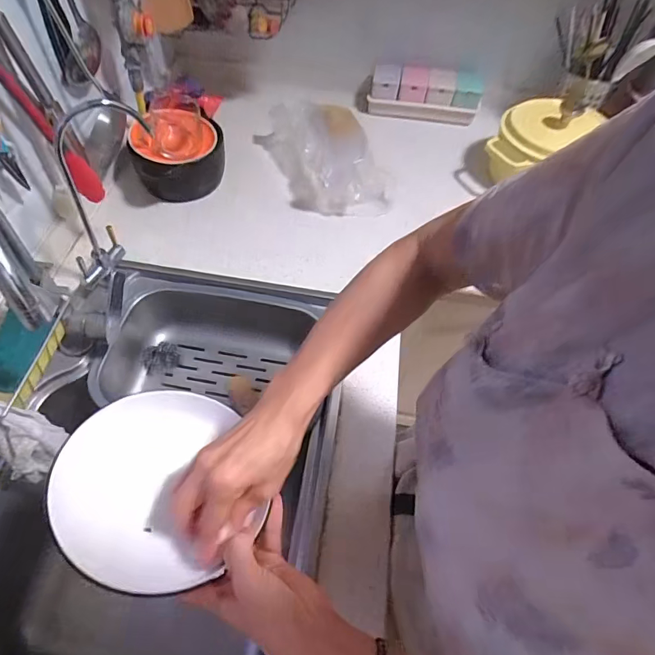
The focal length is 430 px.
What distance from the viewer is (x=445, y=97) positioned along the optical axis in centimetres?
100.1

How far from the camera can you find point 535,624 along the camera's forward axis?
210 mm

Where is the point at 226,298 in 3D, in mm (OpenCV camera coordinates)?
(-171, -47, 704)

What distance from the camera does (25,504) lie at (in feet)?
1.751

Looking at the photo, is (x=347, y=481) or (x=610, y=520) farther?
(x=347, y=481)

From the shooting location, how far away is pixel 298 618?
0.302 m

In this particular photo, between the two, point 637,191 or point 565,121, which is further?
point 565,121

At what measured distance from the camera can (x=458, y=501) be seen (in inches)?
11.79

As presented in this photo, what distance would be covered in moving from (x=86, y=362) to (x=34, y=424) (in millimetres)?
166

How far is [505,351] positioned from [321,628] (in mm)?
234

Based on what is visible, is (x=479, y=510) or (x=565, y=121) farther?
(x=565, y=121)

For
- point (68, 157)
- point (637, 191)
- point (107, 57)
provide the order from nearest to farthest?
point (637, 191)
point (68, 157)
point (107, 57)

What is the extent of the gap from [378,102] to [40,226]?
750 millimetres

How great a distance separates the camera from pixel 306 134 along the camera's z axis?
35.44 inches

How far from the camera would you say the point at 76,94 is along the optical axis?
0.683 meters

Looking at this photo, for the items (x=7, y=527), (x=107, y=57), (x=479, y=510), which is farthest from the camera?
(x=107, y=57)

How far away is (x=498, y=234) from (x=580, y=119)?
69.9 centimetres

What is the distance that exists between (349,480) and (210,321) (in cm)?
37.3

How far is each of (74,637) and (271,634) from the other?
0.424 metres

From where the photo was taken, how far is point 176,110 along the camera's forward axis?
0.821 m

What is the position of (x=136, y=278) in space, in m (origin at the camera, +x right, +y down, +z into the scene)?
(-0.319, -0.079, 0.688)

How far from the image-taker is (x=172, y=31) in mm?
896

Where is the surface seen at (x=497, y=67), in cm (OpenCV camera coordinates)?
(42.4, -65.8, 116.5)
